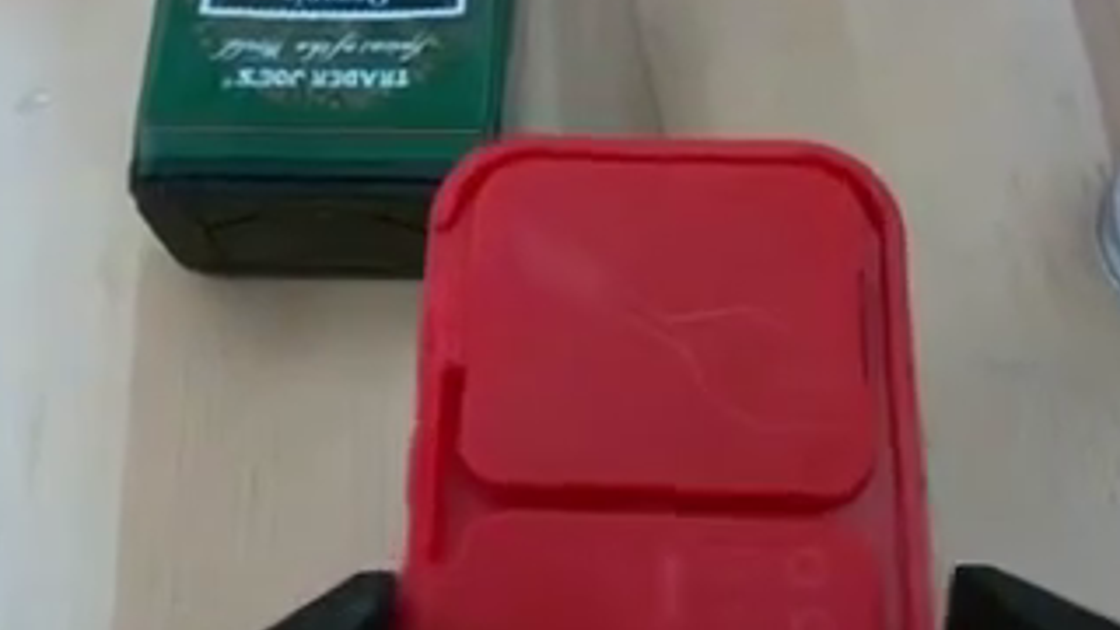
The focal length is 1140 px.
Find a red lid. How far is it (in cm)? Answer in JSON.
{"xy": [670, 603], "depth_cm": 9.8}
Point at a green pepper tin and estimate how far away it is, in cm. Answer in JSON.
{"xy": [334, 22], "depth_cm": 17.9}
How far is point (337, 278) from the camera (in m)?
0.196
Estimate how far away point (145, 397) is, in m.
0.190
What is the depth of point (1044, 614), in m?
0.093
